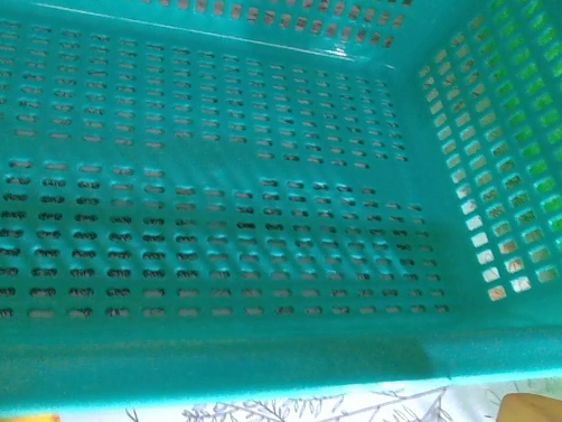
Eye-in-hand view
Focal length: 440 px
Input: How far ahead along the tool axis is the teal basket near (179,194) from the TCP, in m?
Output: Moving straight along its axis, the tool tip reaches the level of the teal basket near (179,194) after 0.143 m.
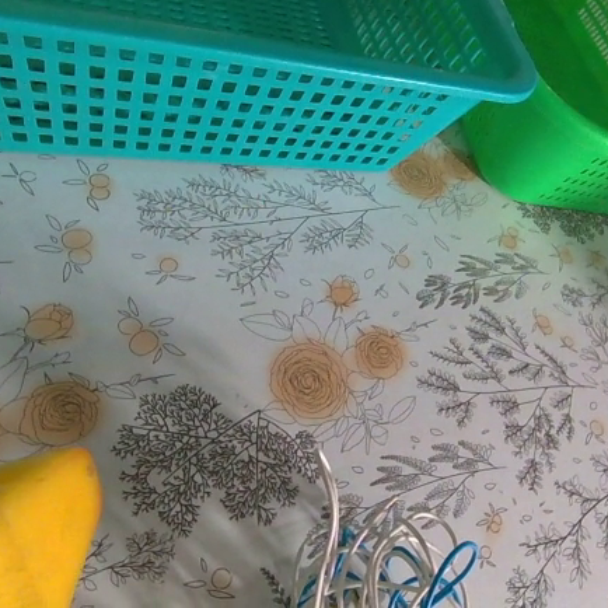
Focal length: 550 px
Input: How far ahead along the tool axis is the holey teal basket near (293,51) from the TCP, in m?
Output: Moving straight along its axis, the tool tip reaches the level of the holey teal basket near (293,51) after 0.163 m.
